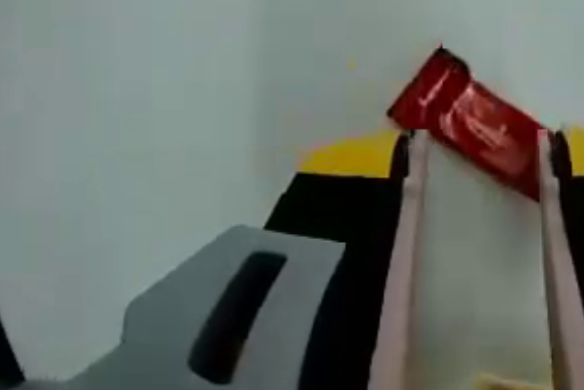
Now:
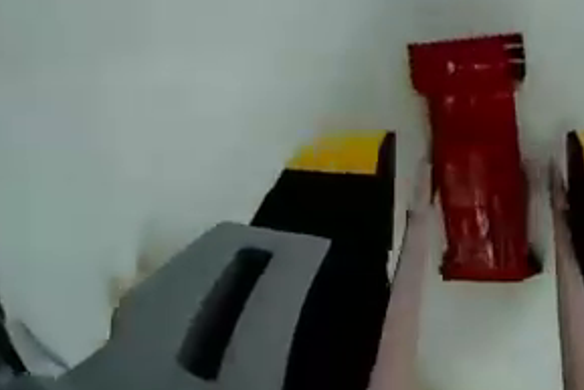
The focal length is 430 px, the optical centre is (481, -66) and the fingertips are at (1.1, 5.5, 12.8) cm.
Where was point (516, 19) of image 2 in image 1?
[435, 41]
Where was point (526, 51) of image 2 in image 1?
[456, 58]
